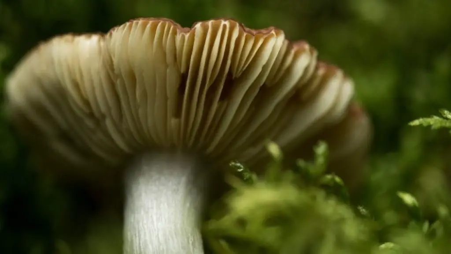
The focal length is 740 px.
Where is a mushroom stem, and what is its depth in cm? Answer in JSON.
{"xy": [164, 204], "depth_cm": 13.2}
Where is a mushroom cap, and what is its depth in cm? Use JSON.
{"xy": [173, 91], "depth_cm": 12.4}
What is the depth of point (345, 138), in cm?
14.3
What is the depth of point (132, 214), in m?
0.13
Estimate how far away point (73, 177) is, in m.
0.16
